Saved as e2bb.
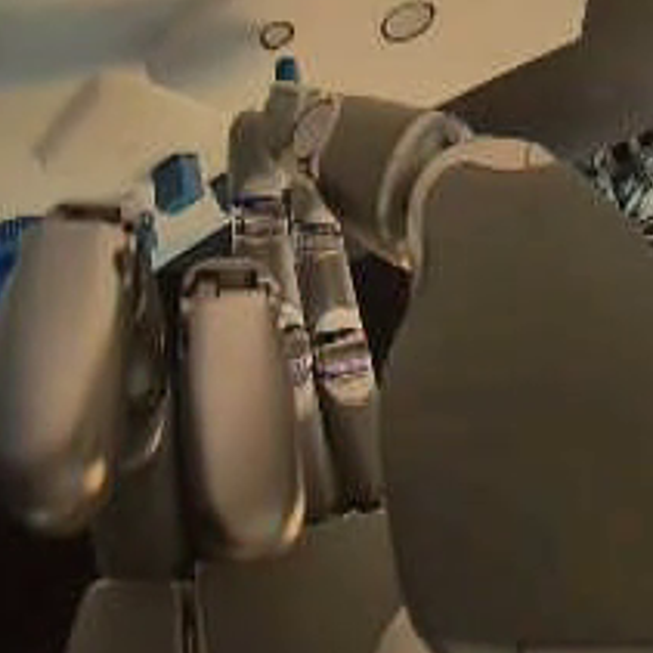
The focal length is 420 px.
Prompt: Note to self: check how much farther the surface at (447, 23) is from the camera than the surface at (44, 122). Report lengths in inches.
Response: 0.8

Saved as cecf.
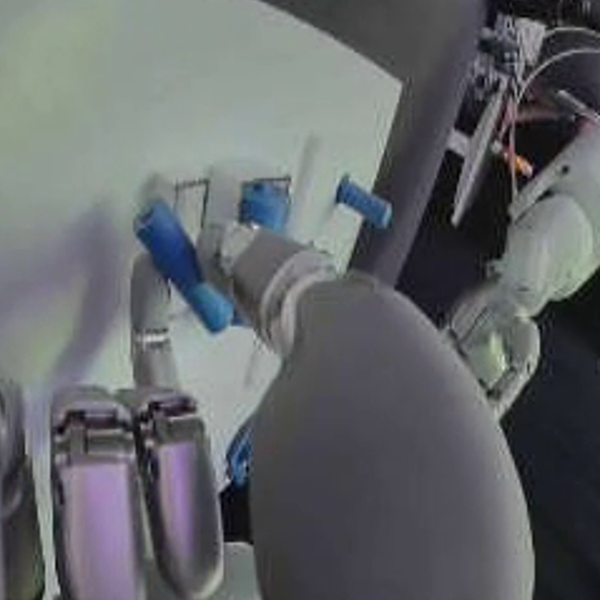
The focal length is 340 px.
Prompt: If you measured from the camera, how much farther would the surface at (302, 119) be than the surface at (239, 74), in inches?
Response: 2.2

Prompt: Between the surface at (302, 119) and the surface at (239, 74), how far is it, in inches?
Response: 2.5

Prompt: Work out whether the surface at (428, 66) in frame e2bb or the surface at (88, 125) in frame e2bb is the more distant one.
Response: surface at (428, 66) in frame e2bb

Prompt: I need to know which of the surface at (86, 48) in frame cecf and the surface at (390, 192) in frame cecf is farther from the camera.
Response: surface at (390, 192) in frame cecf

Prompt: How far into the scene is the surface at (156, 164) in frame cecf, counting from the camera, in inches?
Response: 5.0

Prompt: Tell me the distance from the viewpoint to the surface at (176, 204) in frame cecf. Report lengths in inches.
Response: 5.2

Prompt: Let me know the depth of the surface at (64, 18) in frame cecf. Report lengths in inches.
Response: 2.9

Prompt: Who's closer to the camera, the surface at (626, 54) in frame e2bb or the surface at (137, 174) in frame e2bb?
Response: surface at (137, 174) in frame e2bb

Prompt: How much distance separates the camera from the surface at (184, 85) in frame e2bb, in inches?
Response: 5.5

